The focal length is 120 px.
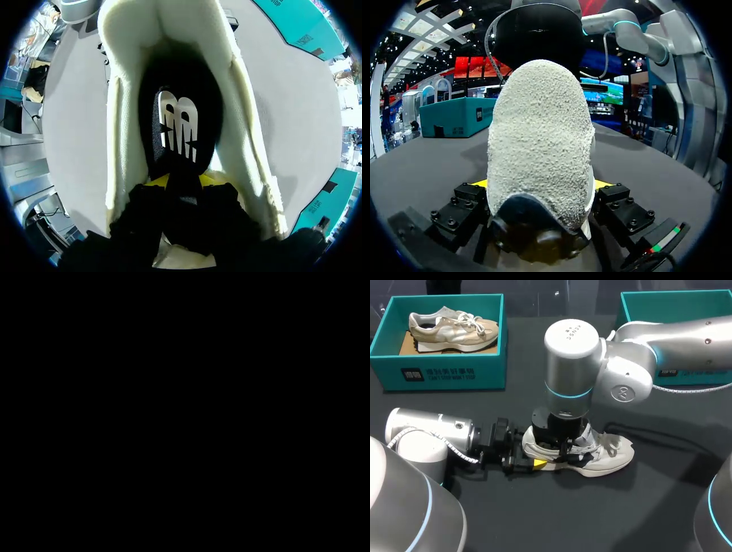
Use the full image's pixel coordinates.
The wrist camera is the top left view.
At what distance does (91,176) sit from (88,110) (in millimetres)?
106

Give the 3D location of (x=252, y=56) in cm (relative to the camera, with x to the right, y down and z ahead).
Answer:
(10.3, -10.9, 13.1)

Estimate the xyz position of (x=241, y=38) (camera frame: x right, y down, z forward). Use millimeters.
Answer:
(90, -144, 130)

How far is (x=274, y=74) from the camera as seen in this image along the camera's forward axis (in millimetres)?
130

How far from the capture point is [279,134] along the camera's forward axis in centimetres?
13.1

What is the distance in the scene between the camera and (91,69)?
137 millimetres

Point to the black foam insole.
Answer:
[178,127]

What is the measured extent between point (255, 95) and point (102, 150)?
22.1cm

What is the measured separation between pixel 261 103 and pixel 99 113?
0.222 meters

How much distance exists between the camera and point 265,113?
0.132m

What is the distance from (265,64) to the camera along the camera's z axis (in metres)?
0.130

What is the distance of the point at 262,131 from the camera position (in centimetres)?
13.2

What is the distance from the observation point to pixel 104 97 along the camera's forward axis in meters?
0.136

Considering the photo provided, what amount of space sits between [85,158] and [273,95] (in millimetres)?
297

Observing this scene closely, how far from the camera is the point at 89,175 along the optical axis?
13.9 centimetres
